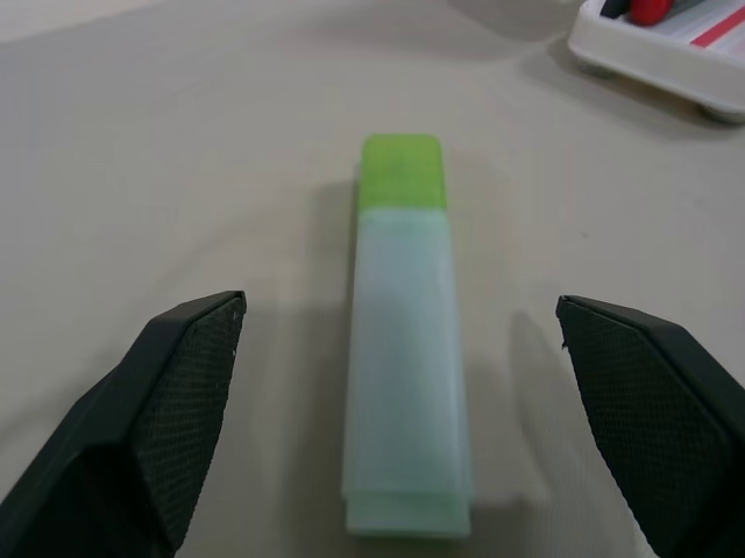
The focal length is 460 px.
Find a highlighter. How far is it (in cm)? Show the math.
Position in the image: (406, 362)
Opposite edges: (350, 332), (460, 337)
Apparent size = sqrt((460 - 350)^2 + (337 - 332)^2) = 110 px
Real size ≈ 2.4 cm
Distance = focal length * real size / apparent size = 460 * 2.4 / 110 = 10.0 cm
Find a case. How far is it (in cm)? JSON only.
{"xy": [664, 52], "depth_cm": 16.7}
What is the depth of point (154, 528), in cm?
6.3
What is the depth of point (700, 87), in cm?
16.5
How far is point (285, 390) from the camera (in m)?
0.105
